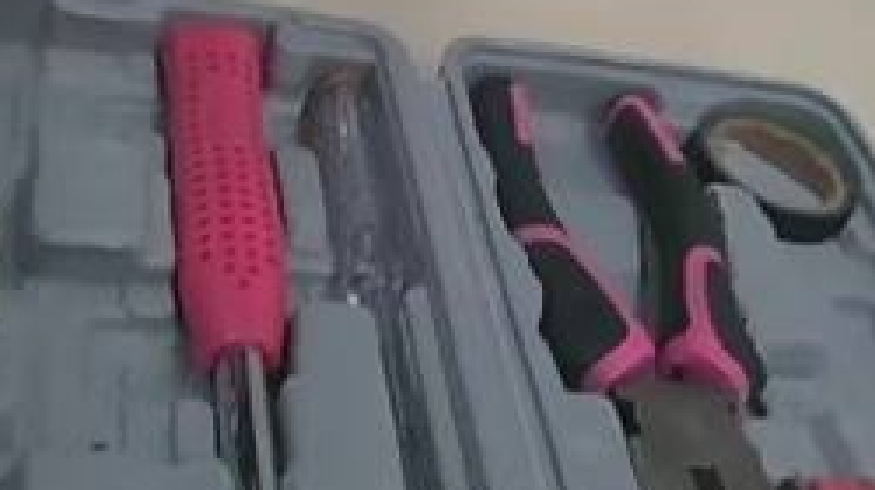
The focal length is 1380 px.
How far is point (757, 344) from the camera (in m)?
0.291
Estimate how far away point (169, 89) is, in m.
0.307
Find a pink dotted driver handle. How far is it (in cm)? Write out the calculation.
Location: (229, 243)
Edges: (176, 203), (277, 196)
Apparent span = sqrt((277 - 176)**2 + (203 - 196)**2) = 101 px
Real span ~ 2.0 cm
Depth = focal length * real span / apparent span = 1380 * 2.0 / 101 = 27.3 cm
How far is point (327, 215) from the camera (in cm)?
29.3
